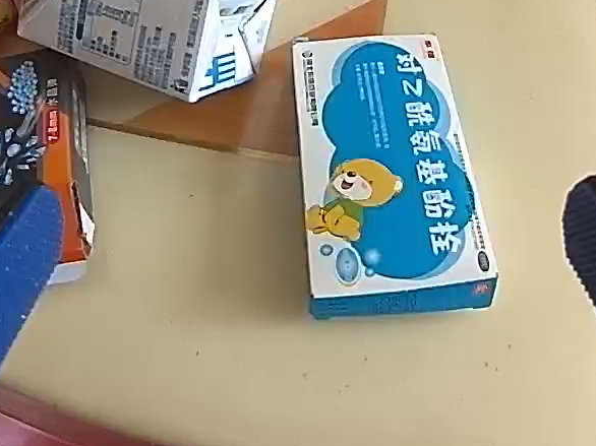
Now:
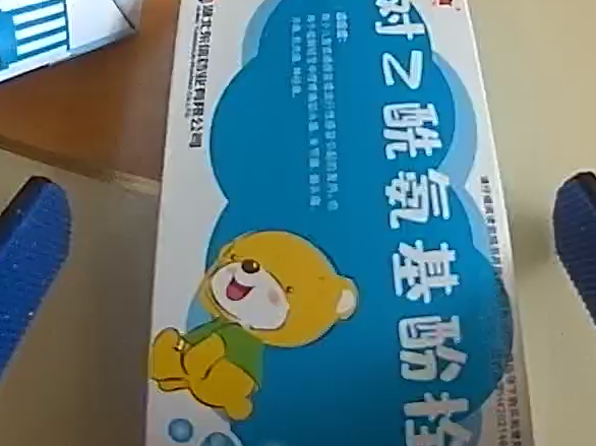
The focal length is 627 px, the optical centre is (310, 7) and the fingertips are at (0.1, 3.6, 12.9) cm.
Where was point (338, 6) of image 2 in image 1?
[377, 59]
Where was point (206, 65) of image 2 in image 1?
[314, 88]
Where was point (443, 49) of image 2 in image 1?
[431, 77]
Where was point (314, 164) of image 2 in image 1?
[376, 129]
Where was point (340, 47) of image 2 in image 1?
[381, 78]
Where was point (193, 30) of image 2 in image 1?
[303, 71]
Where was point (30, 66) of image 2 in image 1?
[220, 87]
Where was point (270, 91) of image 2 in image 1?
[349, 99]
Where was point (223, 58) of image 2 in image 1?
[322, 85]
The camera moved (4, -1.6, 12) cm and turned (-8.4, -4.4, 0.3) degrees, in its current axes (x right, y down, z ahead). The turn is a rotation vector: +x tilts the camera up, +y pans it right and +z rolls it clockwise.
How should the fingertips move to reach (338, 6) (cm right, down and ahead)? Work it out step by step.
Same point in image 1: (377, 59)
Lens distortion: small
Corrected for the turn = (377, 59) rotated by (8.4, 4.4, -0.3) degrees = (426, -34)
Parallax in x = 426 - 338 = 88 px
Pixels from centre = 426 - 310 = 116 px
Depth = (focal length · move right - pixels from centre · move ahead) / parallax = (627 · 4 - 116 · 12) / 88 = (2508 - 1392) / 88 = 1116 / 88 = 12.7 cm
Right of the camera = (x - centre x) · depth / focal length = (338 - 310) · 12.7 / 627 = 0.6 cm
Down from the camera = (y - centre y) · depth / focal length = (6 - 7) · 12.7 / 627 = 0.0 cm
From the fingertips = (right, down, depth) - fingertips = (0.6, 0.0, 12.7) - (0.1, 3.6, 12.9) = (0.5, -3.6, -0.2) cm
Between the fingers? no
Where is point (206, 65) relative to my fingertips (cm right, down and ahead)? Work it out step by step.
Same point in image 1: (314, 88)
Lens distortion: small
Corrected for the turn = (314, 88) rotated by (8.4, 4.4, -0.3) degrees = (362, -4)
Parallax in x = 362 - 206 = 156 px
Pixels from centre = 362 - 310 = 52 px
Depth = (focal length · move right - pixels from centre · move ahead) / parallax = (627 · 4 - 52 · 12) / 156 = (2508 - 624) / 156 = 1884 / 156 = 12.1 cm
Right of the camera = (x - centre x) · depth / focal length = (206 - 310) · 12.1 / 627 = -2.0 cm
Down from the camera = (y - centre y) · depth / focal length = (65 - 7) · 12.1 / 627 = 1.1 cm
From the fingertips = (right, down, depth) - fingertips = (-2.0, 1.1, 12.1) - (0.1, 3.6, 12.9) = (-2.1, -2.5, -0.8) cm
Between the fingers? no
